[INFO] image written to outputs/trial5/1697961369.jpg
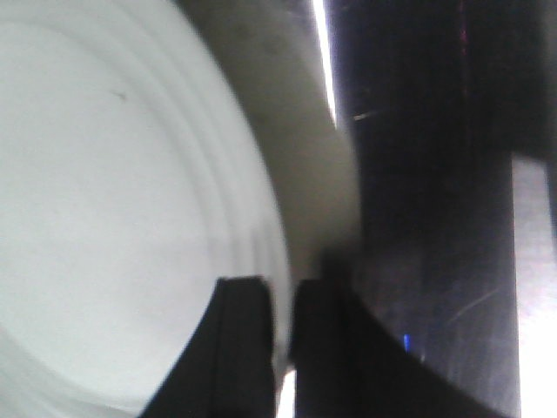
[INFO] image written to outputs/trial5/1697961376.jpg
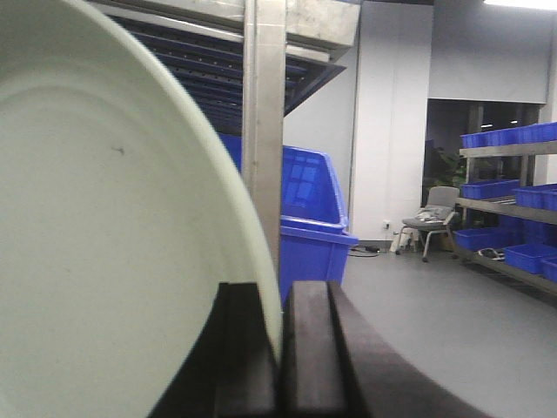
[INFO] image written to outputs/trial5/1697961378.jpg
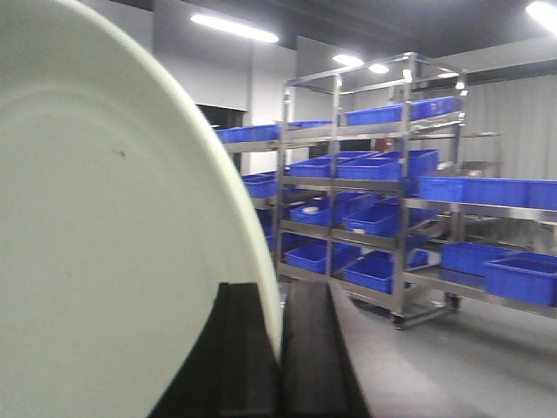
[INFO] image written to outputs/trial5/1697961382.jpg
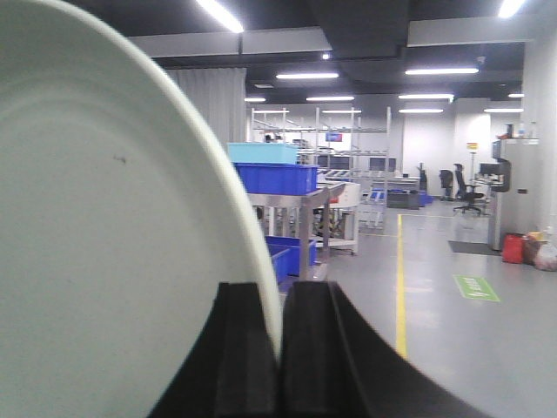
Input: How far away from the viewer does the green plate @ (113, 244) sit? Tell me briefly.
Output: Depth: 15.6cm.
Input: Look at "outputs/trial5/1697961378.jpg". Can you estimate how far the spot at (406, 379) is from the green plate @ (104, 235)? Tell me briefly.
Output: Around 14.1cm.
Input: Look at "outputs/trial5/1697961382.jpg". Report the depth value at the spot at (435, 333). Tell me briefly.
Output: It's roughly 239.1cm from the lens.
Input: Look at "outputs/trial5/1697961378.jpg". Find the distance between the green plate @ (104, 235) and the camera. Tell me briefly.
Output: Close to 18.0cm.
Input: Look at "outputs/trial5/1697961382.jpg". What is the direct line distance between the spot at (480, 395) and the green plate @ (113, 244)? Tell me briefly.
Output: About 204.6cm.
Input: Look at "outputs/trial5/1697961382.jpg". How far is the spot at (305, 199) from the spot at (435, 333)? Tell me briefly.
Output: Estimated: 115.4cm.
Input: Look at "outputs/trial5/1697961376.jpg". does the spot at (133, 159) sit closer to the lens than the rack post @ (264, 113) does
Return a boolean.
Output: true
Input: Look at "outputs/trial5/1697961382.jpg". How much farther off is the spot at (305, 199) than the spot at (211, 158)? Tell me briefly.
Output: Just about 180.5cm.
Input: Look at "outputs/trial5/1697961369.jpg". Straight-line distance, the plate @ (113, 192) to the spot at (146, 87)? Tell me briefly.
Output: Around 3.9cm.
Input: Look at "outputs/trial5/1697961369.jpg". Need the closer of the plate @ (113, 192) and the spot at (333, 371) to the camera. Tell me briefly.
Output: Closer: the spot at (333, 371)
